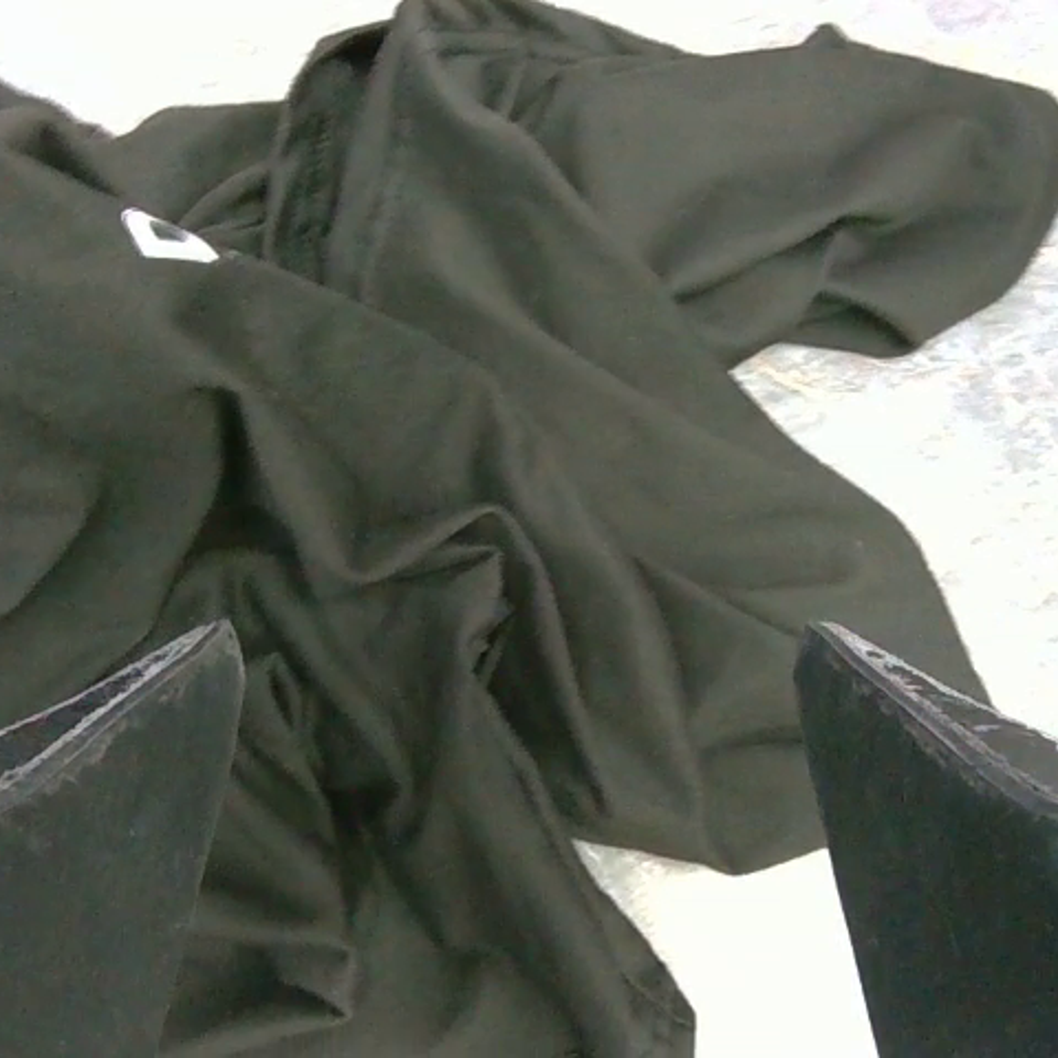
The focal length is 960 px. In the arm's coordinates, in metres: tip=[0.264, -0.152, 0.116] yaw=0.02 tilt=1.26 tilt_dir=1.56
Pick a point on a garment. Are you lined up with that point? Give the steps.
Garment: pixel (245, 441)
Where the gripper would land, going straight down: (495, 712)
Gap right in the picture ≈ -0.048 m
Gap up in the picture ≈ 0.042 m
Picture right, in the arm's axes = (cos(yaw), sin(yaw)) = (cos(0.02), sin(0.02)) = (1.000, 0.020)
Picture up, in the arm's axes = (-sin(yaw), cos(yaw)) = (-0.020, 1.000)
Move = gap right * picture right + gap up * picture up = -0.048 * (1.000, 0.020) + 0.042 * (-0.020, 1.000) = (-0.049, 0.041) m
Goal = tip + move = (0.264, -0.152) + (-0.049, 0.041) = (0.215, -0.111) m
Length of the move = sqrt((-0.049)^2 + 0.041^2) = 0.064 m
Lined up (within 0.02 m)? 0.064 >= 0.02, so no
